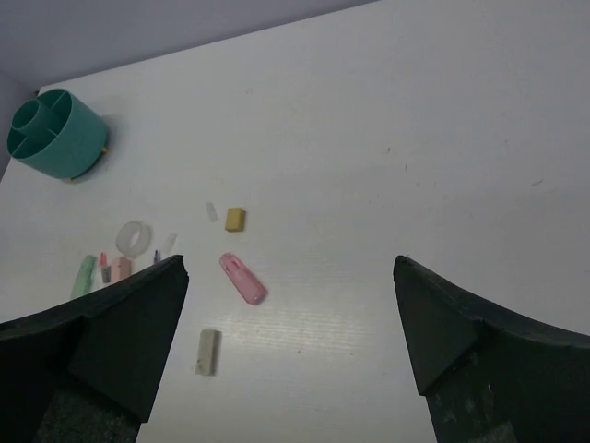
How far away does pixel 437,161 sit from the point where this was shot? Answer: ~18.0 inches.
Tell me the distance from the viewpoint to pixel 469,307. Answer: ~3.6 inches.
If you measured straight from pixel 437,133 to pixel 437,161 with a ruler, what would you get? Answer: ~1.6 inches.
